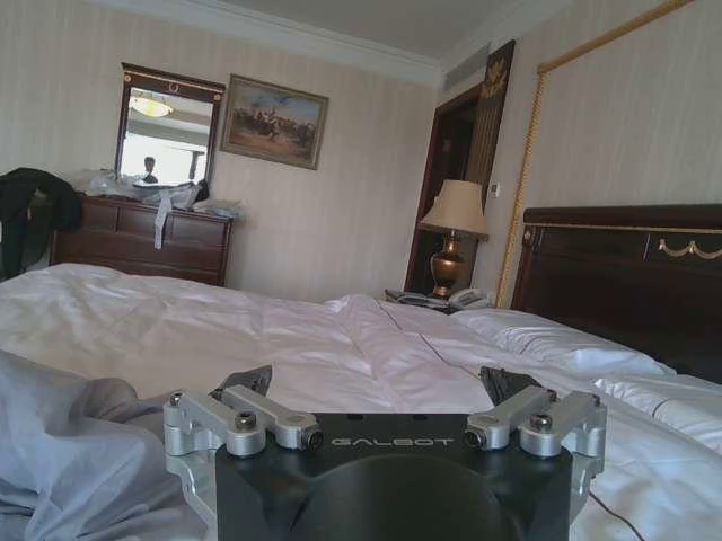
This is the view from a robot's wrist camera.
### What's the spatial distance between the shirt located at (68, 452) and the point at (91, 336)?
They're about 63.4 cm apart.

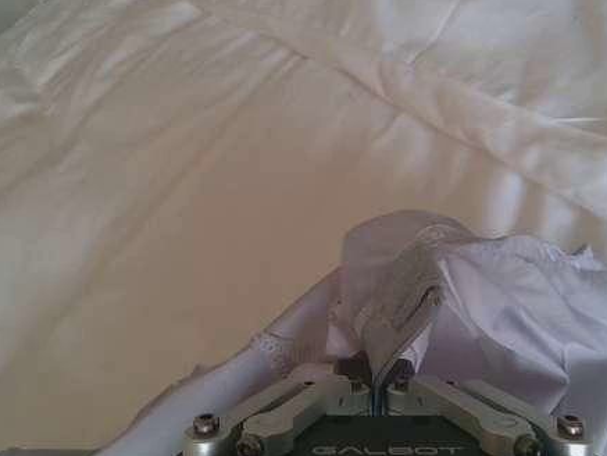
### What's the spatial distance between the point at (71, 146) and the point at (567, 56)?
They're about 61.5 cm apart.

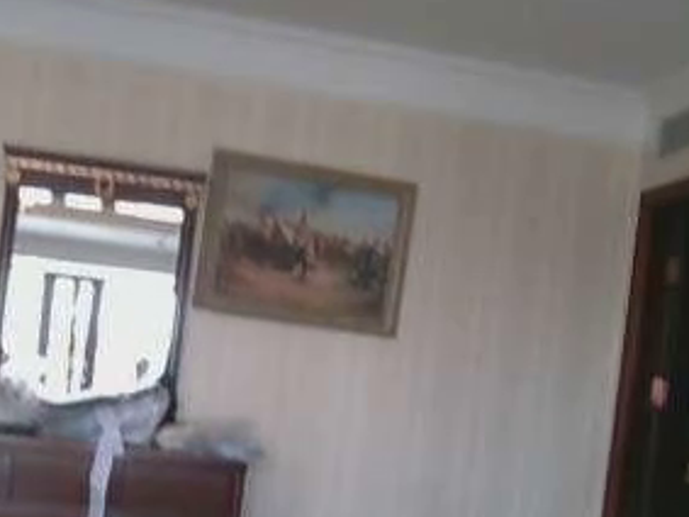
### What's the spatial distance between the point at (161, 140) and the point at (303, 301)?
They're about 82.0 cm apart.

